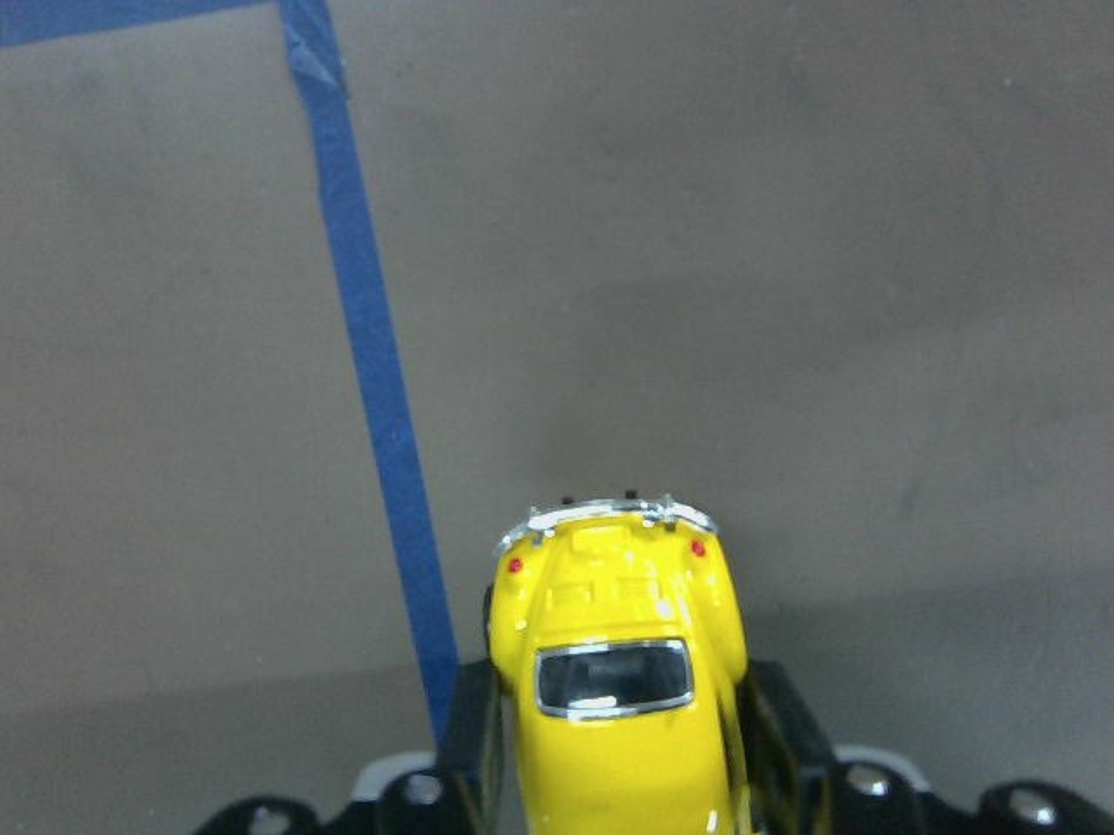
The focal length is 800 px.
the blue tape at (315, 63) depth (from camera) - 16.5 centimeters
